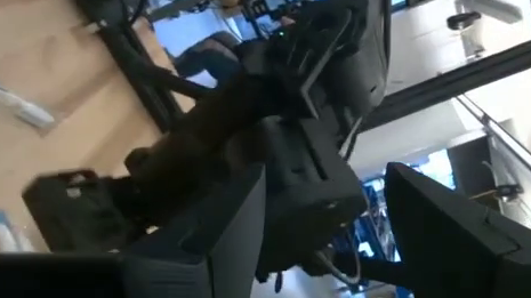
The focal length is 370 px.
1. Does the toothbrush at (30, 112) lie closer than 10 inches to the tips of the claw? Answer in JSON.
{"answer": false}
